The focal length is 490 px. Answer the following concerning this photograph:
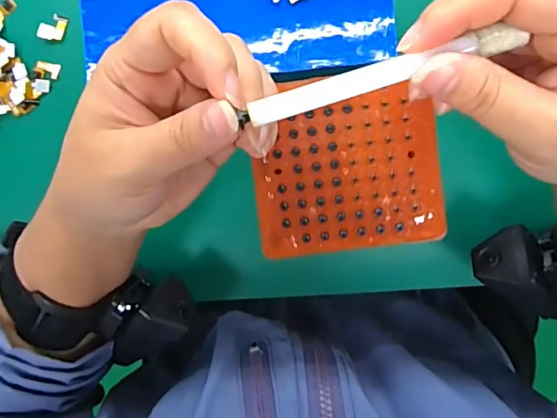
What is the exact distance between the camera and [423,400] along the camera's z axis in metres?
0.263

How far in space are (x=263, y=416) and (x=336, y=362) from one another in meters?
0.054

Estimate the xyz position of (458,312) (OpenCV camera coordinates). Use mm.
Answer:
(148, 85, 403)

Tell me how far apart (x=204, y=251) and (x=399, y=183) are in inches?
5.50

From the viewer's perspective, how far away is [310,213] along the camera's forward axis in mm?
239

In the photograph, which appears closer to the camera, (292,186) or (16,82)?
(292,186)

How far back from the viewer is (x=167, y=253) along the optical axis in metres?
0.312

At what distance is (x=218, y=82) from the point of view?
0.528ft

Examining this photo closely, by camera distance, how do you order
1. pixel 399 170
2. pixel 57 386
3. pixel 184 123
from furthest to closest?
pixel 57 386
pixel 399 170
pixel 184 123

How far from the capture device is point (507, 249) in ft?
0.837

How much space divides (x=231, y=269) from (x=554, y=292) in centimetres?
18.5

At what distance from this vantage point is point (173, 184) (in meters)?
0.227

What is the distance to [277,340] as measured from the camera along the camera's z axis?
0.294 m

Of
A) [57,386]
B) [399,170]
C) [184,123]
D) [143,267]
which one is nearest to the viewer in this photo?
[184,123]

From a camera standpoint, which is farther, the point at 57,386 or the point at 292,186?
the point at 57,386

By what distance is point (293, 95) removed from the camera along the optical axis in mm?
168

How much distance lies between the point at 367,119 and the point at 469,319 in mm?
243

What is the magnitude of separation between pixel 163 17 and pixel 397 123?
120mm

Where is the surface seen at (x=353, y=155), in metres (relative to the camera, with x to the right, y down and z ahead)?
(0.036, -0.026, 0.237)

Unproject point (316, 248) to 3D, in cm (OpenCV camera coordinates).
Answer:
(1.9, 1.9, 24.0)

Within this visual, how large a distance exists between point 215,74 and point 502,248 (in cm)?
18.1

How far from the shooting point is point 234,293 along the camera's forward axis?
0.321 meters

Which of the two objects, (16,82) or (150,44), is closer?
(150,44)
